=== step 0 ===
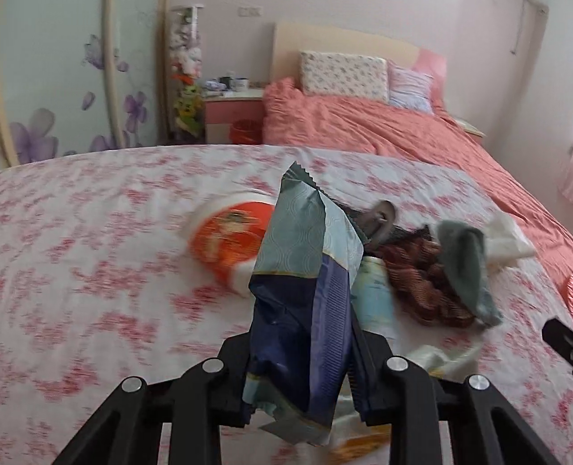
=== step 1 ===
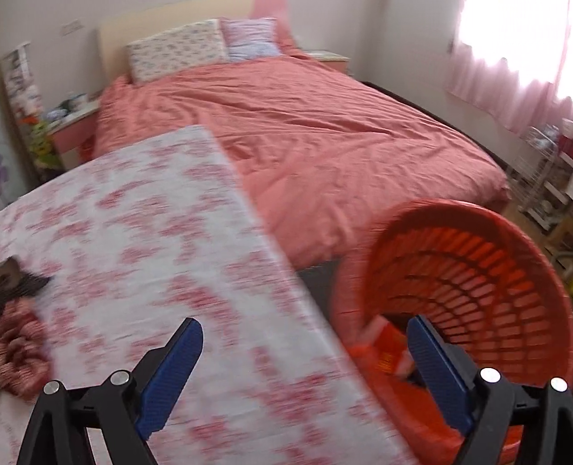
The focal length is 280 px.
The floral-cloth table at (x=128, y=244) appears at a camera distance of 227mm.
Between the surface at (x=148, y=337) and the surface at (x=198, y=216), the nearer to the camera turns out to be the surface at (x=148, y=337).
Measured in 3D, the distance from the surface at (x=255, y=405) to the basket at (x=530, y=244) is 336mm.
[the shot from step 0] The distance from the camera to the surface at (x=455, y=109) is 2189mm.
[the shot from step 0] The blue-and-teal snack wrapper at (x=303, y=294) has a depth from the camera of 82mm.
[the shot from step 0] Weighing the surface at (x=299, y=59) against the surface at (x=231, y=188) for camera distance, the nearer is the surface at (x=231, y=188).
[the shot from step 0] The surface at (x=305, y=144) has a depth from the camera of 1100mm.
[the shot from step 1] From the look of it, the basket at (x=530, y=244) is 233mm from the camera.
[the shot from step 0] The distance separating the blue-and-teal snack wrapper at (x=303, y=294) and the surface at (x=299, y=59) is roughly 2176mm.
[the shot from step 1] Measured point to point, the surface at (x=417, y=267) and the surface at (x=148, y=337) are 335mm apart.
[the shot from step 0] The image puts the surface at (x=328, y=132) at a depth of 1218mm.
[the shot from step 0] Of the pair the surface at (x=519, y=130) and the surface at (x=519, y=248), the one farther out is the surface at (x=519, y=130).
